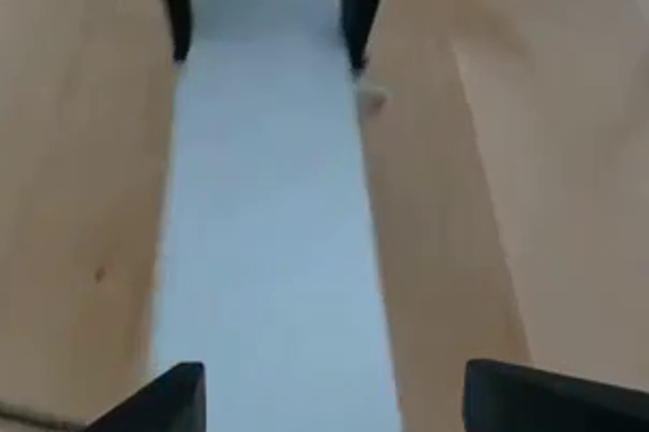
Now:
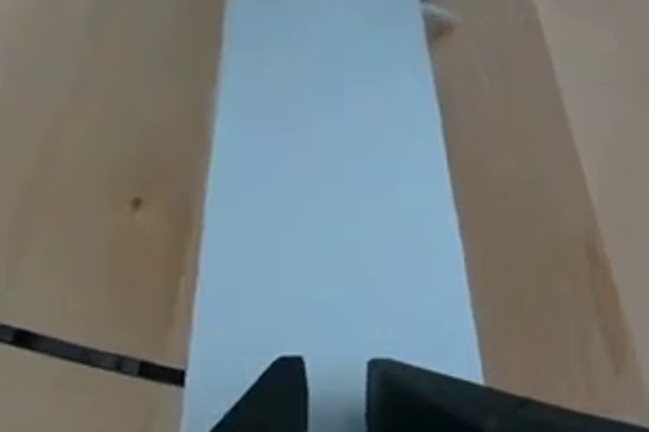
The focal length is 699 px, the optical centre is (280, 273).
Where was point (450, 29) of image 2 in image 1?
[382, 103]
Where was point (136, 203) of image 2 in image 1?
[99, 273]
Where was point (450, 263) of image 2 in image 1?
[365, 350]
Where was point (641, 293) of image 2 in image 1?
[550, 353]
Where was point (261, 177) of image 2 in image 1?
[206, 272]
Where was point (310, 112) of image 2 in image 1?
[250, 212]
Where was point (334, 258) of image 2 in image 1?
[267, 347]
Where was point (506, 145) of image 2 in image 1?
[434, 216]
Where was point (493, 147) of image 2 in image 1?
[422, 218]
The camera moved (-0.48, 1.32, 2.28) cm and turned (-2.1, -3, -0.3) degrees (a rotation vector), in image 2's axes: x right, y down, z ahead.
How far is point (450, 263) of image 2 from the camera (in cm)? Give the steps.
In image 1: (365, 350)
Lens distortion: small
Without the rotation = (365, 350) rotated by (2.1, 3, 0.3) degrees = (402, 325)
Disparity in y = 325 - 263 = 62 px
Pixels from centre = 325 - 273 = 52 px
Depth = (focal length * move down - pixels from centre * move ahead) / disparity = (699 * 1.32 - 52 * 2.28) / 62 = (922.68 - 118.56) / 62 = 804.12 / 62 = 13.0 cm
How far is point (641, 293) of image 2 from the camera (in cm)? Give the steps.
In image 1: (550, 353)
Lens distortion: small
Without the rotation = (550, 353) rotated by (2.1, 3, 0.3) degrees = (592, 330)
Disparity in x = 592 - 641 = -49 px
Pixels from centre = 592 - 280 = 312 px
Depth = (focal length * move right - pixels from centre * move ahead) / disparity = (699 * (-0.48) - 312 * 2.28) / (-49) = (-335.52 - 711.36) / (-49) = -1046.88 / (-49) = 21.4 cm
